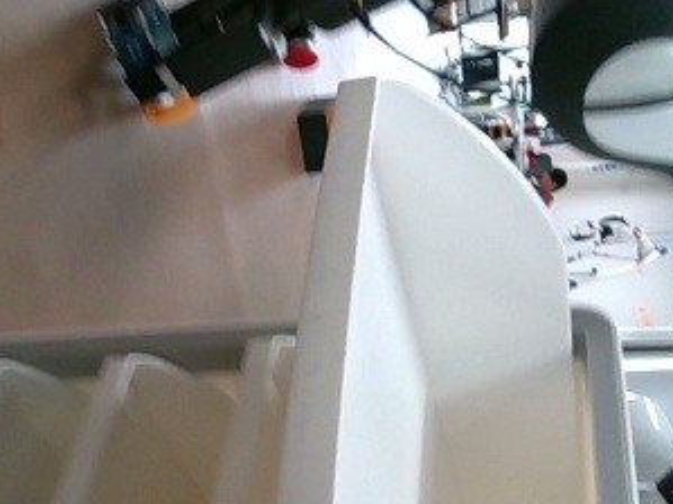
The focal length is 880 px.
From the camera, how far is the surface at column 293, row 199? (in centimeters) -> It's roughly 94.8 centimeters from the lens.
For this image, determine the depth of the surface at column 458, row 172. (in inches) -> Maybe 11.2 inches.
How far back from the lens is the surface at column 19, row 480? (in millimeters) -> Estimated at 386 millimeters.
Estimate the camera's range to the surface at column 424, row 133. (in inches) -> That's 10.8 inches.
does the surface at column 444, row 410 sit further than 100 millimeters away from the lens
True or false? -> True
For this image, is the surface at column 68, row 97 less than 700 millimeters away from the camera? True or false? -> True
